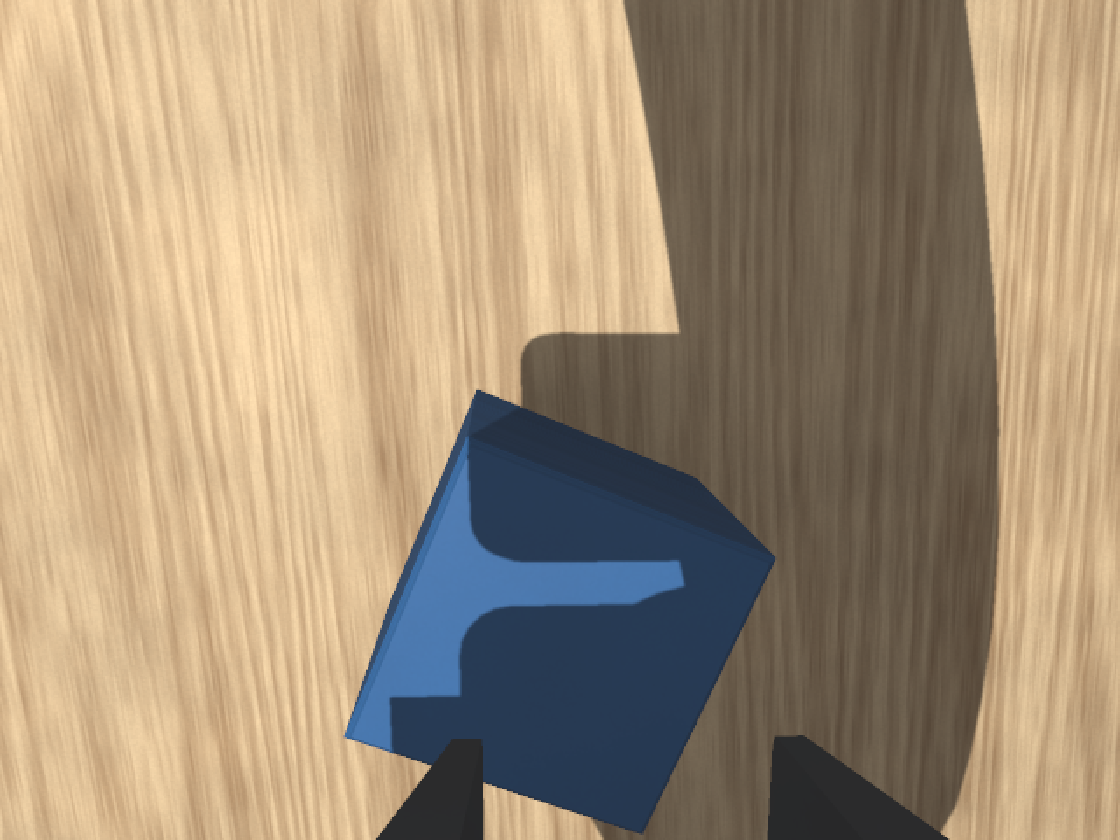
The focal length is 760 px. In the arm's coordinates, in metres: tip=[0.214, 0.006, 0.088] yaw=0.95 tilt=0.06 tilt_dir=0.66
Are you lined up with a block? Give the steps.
Block: pixel (560, 616)
Going straight down, the gripper lands at: (581, 611)
Error right in the image ≈ -0.004 m
Error up in the image ≈ -0.002 m
Image right, in the arm's axes = (cos(yaw), sin(yaw)) = (cos(0.95), sin(0.95)) = (0.582, 0.813)
Image up, in the arm's axes = (-sin(yaw), cos(yaw)) = (-0.813, 0.582)
Move = error right × image right + error up × image up = -0.004 × (0.582, 0.813) + (-0.002) × (-0.813, 0.582) = (-0.001, -0.004) m
Target = tip + move = (0.214, 0.006) + (-0.001, -0.004) = (0.213, 0.002) m
Distance to move = √((-0.001)² + (-0.004)²) = 0.004 m
Lined up (within 0.02 m)? 0.004 < 0.02, so yes
